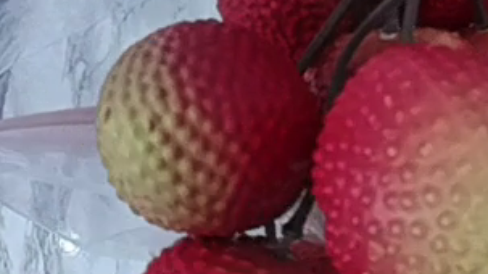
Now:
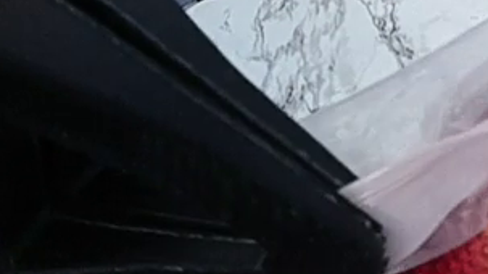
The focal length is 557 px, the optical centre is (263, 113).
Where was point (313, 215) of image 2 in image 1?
moved
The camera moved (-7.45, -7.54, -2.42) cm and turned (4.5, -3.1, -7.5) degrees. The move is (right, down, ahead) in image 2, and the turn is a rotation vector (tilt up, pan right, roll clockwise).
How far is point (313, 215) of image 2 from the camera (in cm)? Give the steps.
In image 1: it moved, so can't triangulate
Estimated depth: about 7.0 cm
